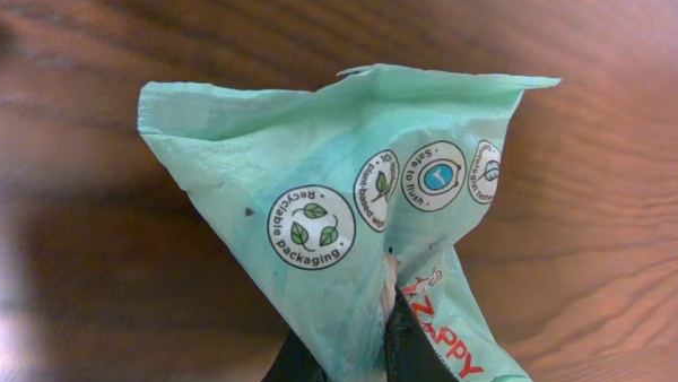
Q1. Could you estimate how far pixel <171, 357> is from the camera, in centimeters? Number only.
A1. 8.6

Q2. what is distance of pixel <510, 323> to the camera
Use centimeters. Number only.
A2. 16.0

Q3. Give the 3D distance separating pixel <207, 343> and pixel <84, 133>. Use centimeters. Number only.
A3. 5.5

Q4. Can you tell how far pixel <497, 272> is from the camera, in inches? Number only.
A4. 5.9

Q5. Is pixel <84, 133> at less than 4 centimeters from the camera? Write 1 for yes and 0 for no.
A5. 0

